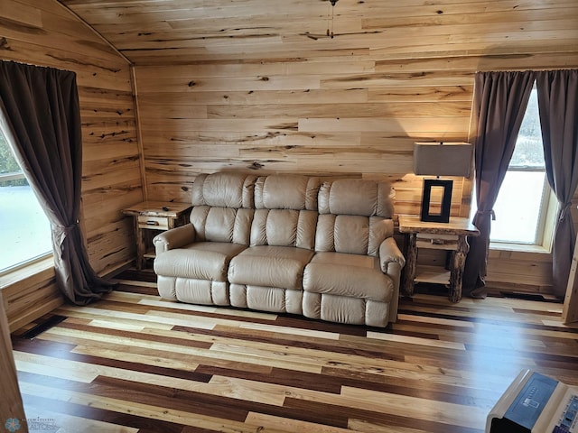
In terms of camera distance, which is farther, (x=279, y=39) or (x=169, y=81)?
(x=169, y=81)

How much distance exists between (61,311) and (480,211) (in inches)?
147

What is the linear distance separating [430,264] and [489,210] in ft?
2.46

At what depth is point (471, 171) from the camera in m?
3.46

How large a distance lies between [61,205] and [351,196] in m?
2.43

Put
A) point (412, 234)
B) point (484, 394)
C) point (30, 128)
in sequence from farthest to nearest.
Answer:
point (412, 234) → point (30, 128) → point (484, 394)

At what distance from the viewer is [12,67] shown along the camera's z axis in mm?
2561

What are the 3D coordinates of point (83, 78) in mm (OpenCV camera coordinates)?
(-1819, -1220, 3297)

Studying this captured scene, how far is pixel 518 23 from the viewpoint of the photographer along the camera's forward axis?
112 inches

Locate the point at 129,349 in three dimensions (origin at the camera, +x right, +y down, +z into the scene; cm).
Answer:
(-112, 93, 261)

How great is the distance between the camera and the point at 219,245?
11.3 ft

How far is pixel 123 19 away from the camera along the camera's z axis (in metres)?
3.23

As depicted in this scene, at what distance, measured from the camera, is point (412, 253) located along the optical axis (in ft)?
10.8

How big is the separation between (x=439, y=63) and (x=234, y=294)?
8.85ft

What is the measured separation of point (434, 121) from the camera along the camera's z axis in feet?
11.3

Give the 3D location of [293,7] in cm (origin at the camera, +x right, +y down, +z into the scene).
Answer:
(4, -163, 291)

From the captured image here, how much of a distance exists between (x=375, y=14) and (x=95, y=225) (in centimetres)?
308

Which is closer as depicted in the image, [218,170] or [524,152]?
[524,152]

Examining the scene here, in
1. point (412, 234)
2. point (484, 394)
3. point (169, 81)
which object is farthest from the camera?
point (169, 81)

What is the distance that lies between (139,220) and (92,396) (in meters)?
1.99

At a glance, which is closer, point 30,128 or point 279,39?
point 30,128

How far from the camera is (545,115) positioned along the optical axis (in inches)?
122

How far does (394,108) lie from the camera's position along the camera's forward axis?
3494 millimetres
